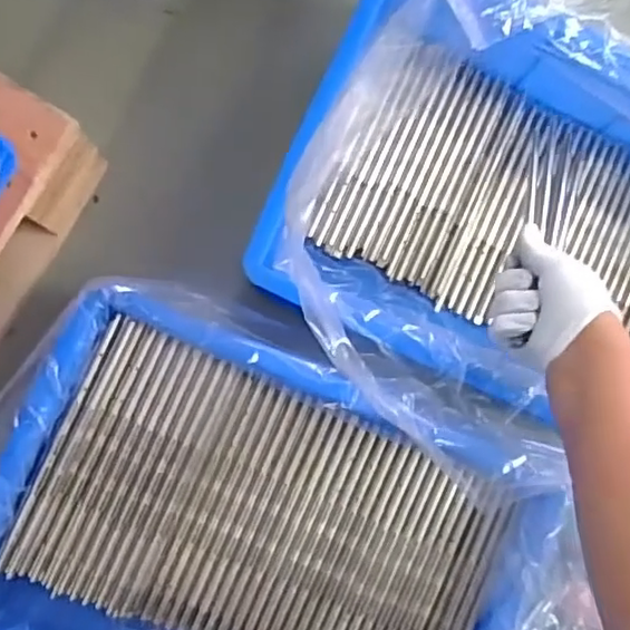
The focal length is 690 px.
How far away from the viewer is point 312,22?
0.692 meters

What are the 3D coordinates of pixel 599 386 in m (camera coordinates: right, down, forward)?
(0.185, 0.047, 0.441)

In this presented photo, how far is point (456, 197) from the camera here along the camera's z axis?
25.76 inches

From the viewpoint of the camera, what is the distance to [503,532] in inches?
21.36

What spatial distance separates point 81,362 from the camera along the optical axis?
0.532 metres

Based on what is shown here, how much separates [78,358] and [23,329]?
0.124 meters

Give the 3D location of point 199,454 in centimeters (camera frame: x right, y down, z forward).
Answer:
(-9.1, 11.2, 55.2)

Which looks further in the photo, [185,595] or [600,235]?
[600,235]

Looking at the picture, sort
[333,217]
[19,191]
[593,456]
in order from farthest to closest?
[333,217]
[19,191]
[593,456]

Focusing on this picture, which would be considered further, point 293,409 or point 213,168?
point 213,168

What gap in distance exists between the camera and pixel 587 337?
47.2cm

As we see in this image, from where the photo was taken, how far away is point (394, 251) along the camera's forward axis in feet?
2.103

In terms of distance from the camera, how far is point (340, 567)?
1.809ft

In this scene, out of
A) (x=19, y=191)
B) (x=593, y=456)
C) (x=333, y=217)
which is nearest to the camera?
(x=593, y=456)

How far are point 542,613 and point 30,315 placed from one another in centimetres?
49.0

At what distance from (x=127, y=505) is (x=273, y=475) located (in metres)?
0.115

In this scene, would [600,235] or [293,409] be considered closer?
[293,409]

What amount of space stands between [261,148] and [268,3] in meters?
0.132

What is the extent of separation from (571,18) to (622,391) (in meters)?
0.332

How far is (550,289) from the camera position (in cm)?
51.0

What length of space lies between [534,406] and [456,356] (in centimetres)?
7.4

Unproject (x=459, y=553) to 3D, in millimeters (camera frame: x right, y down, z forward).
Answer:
(122, 200, 562)

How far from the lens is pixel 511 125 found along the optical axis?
672mm
